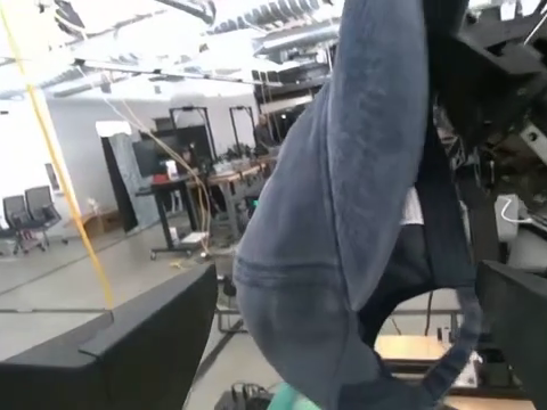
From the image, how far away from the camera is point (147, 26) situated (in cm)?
471.8

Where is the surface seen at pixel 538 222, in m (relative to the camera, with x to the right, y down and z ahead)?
(0.808, 0.053, 1.044)

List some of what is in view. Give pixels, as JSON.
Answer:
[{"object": "hat", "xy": [362, 181]}]

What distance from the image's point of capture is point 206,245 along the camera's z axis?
15.353ft

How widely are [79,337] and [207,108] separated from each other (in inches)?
230.91

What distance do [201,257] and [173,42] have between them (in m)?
2.970

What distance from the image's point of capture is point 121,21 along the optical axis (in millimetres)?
4521

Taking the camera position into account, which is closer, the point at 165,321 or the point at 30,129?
the point at 165,321

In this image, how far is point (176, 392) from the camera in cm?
8.4

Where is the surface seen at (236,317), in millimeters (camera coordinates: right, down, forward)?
(-289, 900, 2988)

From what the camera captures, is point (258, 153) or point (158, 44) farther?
point (258, 153)

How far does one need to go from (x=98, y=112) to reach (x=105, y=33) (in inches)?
54.03

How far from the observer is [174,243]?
15.920 ft

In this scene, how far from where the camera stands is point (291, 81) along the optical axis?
222.22 inches

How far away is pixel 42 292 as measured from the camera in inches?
173.76

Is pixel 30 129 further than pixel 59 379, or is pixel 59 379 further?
pixel 30 129

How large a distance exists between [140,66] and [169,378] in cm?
582.2

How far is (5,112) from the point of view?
5.716m
